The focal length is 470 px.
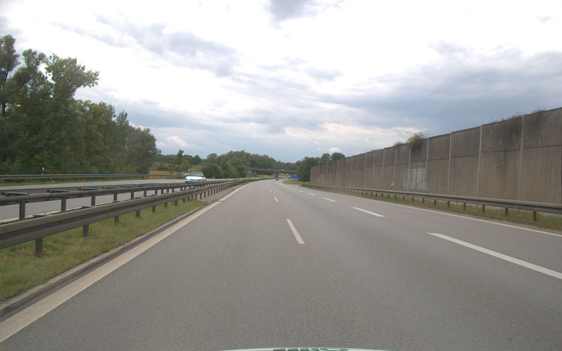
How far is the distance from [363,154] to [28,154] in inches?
2069

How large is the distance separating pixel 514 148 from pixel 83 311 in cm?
2083

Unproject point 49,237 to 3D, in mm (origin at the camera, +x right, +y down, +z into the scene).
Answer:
(-3604, 952, 7219)

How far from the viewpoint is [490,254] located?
985 centimetres

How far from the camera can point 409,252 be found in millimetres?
9937

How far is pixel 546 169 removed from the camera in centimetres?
1906

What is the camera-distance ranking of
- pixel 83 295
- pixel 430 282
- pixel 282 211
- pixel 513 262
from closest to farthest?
pixel 83 295
pixel 430 282
pixel 513 262
pixel 282 211

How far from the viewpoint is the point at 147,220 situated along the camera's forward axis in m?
13.8

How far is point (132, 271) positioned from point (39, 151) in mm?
75974

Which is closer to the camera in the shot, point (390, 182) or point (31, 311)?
point (31, 311)

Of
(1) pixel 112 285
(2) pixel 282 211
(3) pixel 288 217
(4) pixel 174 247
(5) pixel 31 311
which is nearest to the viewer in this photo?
(5) pixel 31 311

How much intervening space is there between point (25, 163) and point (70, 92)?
1296cm

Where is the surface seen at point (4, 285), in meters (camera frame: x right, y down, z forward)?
(-3.44, 1.32, 5.79)

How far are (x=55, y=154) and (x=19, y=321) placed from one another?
81.0 metres

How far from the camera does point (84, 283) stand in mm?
6649

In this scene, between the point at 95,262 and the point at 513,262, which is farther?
the point at 513,262

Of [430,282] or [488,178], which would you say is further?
[488,178]

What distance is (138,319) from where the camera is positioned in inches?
203

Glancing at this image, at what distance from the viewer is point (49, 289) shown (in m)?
6.05

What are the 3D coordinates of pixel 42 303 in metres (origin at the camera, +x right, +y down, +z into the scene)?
(-2.91, 1.49, 5.65)

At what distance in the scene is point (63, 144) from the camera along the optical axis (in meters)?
78.0

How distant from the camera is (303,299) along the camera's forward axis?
598cm

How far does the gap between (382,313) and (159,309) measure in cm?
256
